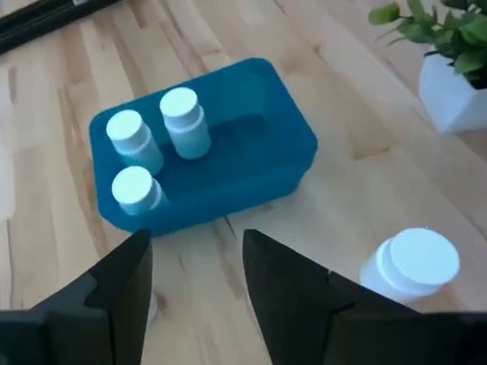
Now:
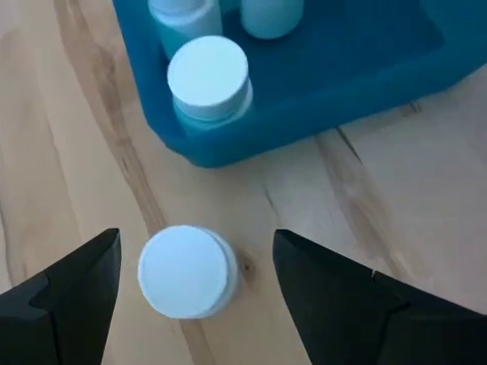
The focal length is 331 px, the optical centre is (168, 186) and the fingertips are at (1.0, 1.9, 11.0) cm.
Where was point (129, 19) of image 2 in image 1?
[99, 150]
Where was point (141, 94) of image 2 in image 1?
[98, 194]
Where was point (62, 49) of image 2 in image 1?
[65, 158]
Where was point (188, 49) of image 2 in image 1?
[122, 173]
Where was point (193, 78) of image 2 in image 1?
[125, 188]
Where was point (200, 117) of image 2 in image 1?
[128, 209]
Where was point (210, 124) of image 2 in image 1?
[135, 212]
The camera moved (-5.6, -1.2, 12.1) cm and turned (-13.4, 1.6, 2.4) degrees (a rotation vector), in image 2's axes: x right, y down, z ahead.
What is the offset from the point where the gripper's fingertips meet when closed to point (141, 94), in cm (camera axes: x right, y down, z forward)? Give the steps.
Same point in image 1: (98, 194)
Lens distortion: small
With the camera's turn undone = (98, 194) rotated by (13.4, -1.6, -2.4) degrees = (85, 119)
Shift in x = 85 − 141 = -56 px
Pixels from centre = 85 − 168 = -83 px
Depth = (focal length × move right − pixels from centre × move ahead) / shift = (331 × (-5.6) − (-83) × 12.1) / (-56) = (-1853.6 − (-1004.3)) / (-56) = -849.3 / (-56) = 15.2 cm
Right of the camera = (x − centre x) × depth / focal length = (141 − 168) × 15.2 / 331 = -1.2 cm
Down from the camera = (y − centre y) × depth / focal length = (94 − 186) × 15.2 / 331 = -4.2 cm
Offset = (right, down, depth) − fingertips = (-1.2, -4.2, 15.2) − (1.0, 1.9, 11.0) = (-2.2, -6.1, 4.2) cm
Between the fingers? no
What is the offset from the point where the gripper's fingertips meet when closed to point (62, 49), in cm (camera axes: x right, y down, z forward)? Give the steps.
Same point in image 1: (65, 158)
Lens distortion: small
With the camera's turn undone = (65, 158) rotated by (13.4, -1.6, -2.4) degrees = (47, 81)
Shift in y = 81 − 49 = 32 px
Pixels from centre = 81 − 186 = -105 px
Depth = (focal length × move down − pixels from centre × move ahead) / shift = (331 × (-1.2) − (-105) × 12.1) / 32 = (-397.2 − (-1270.5)) / 32 = 873.3 / 32 = 27.3 cm
Right of the camera = (x − centre x) × depth / focal length = (62 − 168) × 27.3 / 331 = -8.7 cm
Down from the camera = (y − centre y) × depth / focal length = (49 − 186) × 27.3 / 331 = -11.3 cm
Offset = (right, down, depth) − fingertips = (-8.7, -11.3, 27.3) − (1.0, 1.9, 11.0) = (-9.7, -13.2, 16.3) cm
Between the fingers? no
